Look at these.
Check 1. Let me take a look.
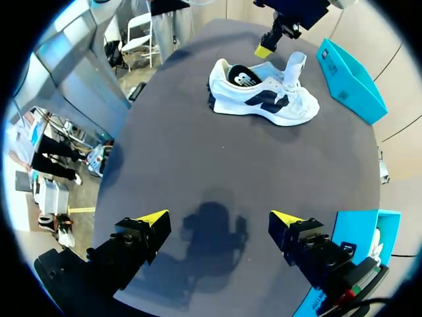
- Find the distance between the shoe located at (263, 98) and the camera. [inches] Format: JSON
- {"answer_in": 10.1}
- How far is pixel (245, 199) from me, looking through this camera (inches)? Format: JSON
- {"answer_in": 10.7}
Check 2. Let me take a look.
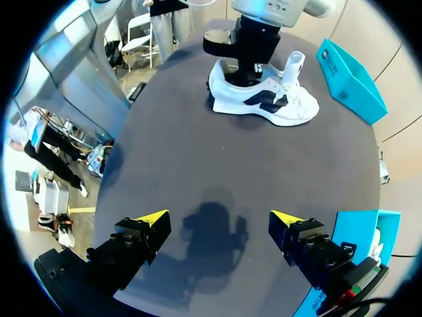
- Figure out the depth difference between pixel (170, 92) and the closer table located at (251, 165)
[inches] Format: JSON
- {"answer_in": 2.1}
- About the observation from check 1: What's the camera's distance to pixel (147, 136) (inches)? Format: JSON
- {"answer_in": 12.1}
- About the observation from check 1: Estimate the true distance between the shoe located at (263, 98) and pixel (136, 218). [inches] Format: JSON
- {"answer_in": 15.0}
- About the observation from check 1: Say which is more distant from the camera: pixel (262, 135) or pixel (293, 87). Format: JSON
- {"answer": "pixel (262, 135)"}
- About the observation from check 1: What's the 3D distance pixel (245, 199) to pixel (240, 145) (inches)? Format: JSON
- {"answer_in": 4.5}
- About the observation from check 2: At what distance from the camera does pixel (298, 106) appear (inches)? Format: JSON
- {"answer_in": 10.6}
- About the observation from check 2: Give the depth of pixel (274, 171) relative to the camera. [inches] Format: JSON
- {"answer_in": 11.3}
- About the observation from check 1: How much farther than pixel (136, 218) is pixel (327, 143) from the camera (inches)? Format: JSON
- {"answer_in": 1.9}
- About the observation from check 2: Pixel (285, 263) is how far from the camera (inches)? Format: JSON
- {"answer_in": 9.1}
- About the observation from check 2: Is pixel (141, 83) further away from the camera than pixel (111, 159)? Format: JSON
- {"answer": true}
